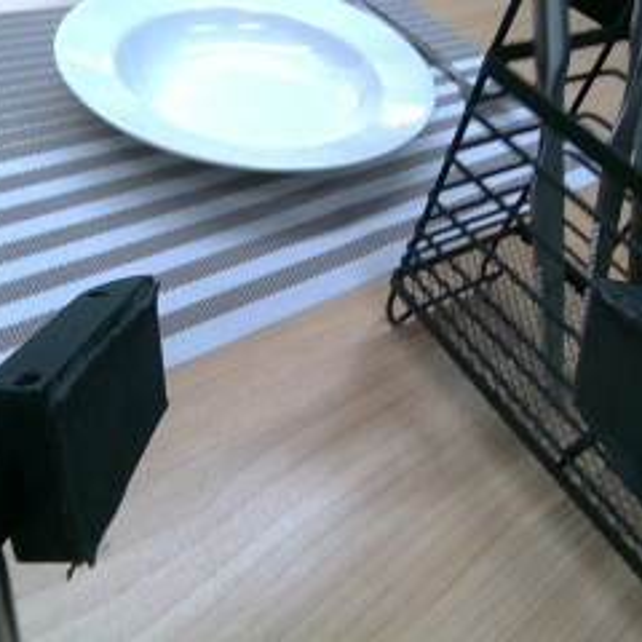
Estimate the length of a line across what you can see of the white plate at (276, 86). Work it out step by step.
Actual size ≈ 19.7 cm
Opposite edges: (70, 85), (432, 85)
Apparent size = 432 - 70 = 362 px
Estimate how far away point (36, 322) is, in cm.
23.2
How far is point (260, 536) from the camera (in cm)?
19.6
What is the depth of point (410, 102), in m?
0.330
